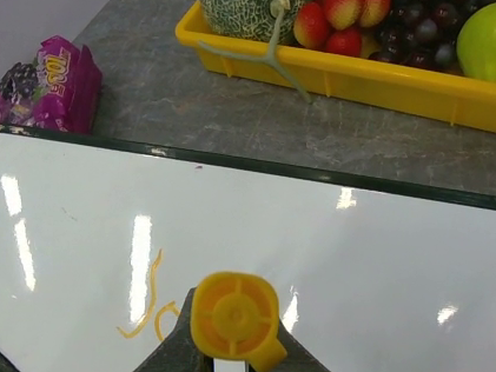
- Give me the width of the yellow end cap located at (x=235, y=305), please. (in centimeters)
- Around 1.6 centimeters.
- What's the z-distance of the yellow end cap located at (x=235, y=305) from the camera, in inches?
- Around 3.3 inches.
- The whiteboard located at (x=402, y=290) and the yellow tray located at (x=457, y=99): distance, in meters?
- Around 0.262 meters.
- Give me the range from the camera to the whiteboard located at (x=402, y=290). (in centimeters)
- Around 20.0 centimeters.
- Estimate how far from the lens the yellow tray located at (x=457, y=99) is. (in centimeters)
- Around 38.7 centimeters.
